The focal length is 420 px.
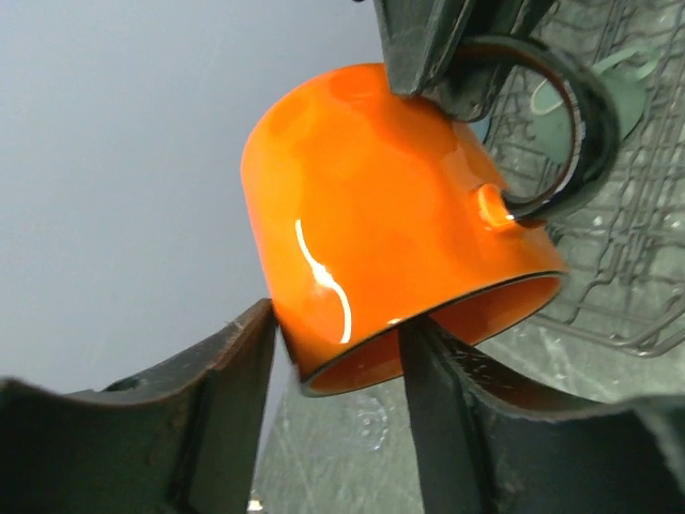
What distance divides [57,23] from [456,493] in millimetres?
662

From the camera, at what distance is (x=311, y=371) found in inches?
4.80

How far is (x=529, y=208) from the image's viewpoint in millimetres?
101

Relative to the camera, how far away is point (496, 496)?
0.063m

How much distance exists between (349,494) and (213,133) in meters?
0.535

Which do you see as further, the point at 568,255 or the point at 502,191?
the point at 568,255

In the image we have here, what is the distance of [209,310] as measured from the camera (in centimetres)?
65.6

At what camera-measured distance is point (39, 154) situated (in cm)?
52.0

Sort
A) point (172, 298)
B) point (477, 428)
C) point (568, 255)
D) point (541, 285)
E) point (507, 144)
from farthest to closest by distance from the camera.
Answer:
point (172, 298) → point (507, 144) → point (568, 255) → point (541, 285) → point (477, 428)

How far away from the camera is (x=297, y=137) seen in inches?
4.93

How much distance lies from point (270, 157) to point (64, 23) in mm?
566

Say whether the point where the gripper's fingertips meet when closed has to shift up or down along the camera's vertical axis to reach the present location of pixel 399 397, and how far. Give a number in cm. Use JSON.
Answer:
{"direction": "down", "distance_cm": 14.9}

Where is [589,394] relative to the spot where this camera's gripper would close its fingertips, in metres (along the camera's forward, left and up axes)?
(0.192, -0.203, -0.092)

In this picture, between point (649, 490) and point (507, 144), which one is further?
point (507, 144)

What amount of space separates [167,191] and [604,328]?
0.558 meters

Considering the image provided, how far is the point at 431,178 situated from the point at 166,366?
3.10 inches

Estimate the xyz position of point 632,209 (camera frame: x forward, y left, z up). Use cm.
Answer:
(35.8, -25.1, 4.4)

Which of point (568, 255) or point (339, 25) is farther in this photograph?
point (339, 25)

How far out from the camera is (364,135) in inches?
4.59

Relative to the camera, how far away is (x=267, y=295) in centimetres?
70.3

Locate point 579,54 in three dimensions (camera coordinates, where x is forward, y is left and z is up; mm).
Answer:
(450, -259, 224)

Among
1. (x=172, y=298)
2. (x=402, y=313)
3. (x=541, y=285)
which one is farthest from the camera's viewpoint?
(x=172, y=298)

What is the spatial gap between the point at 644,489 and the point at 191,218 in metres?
0.644

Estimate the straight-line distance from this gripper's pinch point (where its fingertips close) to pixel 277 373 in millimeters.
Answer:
622

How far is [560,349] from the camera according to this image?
1.220 ft

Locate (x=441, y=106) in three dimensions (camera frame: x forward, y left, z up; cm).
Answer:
(11.8, -2.8, 4.3)

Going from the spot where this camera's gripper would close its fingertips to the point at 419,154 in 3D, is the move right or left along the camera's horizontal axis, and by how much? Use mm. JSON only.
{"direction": "right", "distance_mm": 20}
